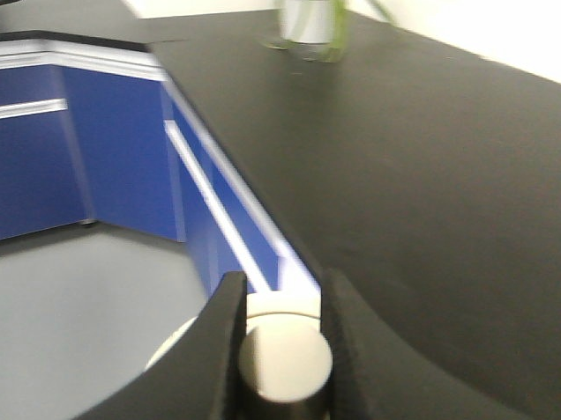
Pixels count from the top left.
Seen from the camera, which is farther off, point (551, 182) or point (142, 249)? Answer in a sentence.
Answer: When point (551, 182) and point (142, 249) are compared by camera distance, the farther is point (142, 249).
How far into the scene is point (182, 409), counting from the camera (centimeters)? Answer in a sentence.
Answer: Point (182, 409) has a depth from the camera of 6.2 centimeters.
Give the 3D distance separating point (439, 170) and point (182, 409). Use centimeters. Answer in a sentence.
Answer: As the crow flies, point (439, 170) to point (182, 409) is 60.3 centimeters.
Using depth, how far is point (424, 398) from point (433, 70) (centimeters)? Answer in a sentence.
Answer: The segment joining point (424, 398) and point (433, 70) has a length of 103.0 centimeters.
Out of point (439, 170) and point (433, 70), which is closer in? Answer in a sentence.
Answer: Weighing point (439, 170) against point (433, 70) for camera distance, the nearer is point (439, 170).
Straight-line distance, point (483, 113) to point (551, 182) (centimeters)? Answer in a sentence.
Answer: A string stretched from point (483, 113) to point (551, 182) would measure 23.9 centimeters.
